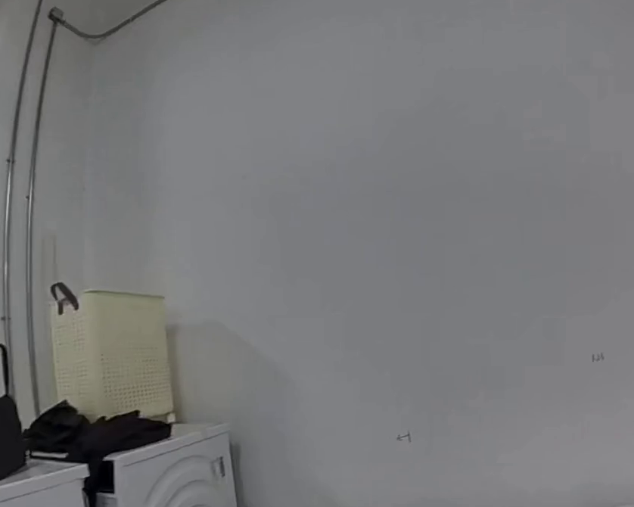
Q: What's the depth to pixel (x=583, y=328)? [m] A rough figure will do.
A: 1.16 metres.
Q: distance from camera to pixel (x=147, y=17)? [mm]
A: 2249 millimetres.
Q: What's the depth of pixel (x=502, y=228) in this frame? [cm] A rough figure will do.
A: 131 centimetres.
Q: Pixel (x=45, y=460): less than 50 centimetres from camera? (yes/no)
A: No.
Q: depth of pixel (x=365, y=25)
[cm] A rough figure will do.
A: 167 centimetres.
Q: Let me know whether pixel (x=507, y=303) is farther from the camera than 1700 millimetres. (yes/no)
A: No.
